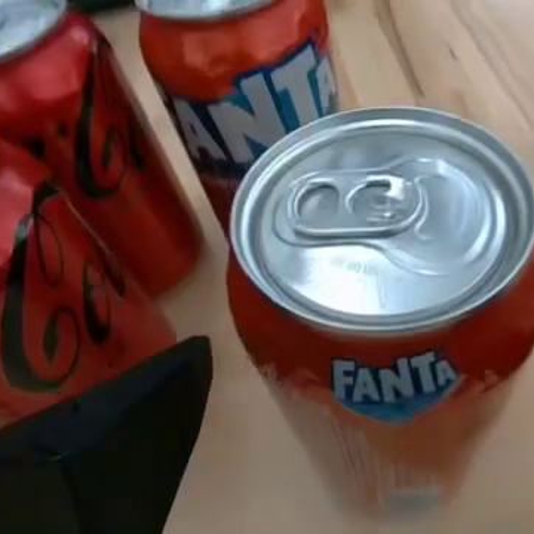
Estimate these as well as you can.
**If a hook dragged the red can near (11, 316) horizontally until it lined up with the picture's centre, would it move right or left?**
right

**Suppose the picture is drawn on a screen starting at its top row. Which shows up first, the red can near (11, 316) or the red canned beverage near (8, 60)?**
the red canned beverage

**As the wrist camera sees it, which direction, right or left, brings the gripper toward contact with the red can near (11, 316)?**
left

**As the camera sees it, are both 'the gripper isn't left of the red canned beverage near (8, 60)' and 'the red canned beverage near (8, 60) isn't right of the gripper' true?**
yes

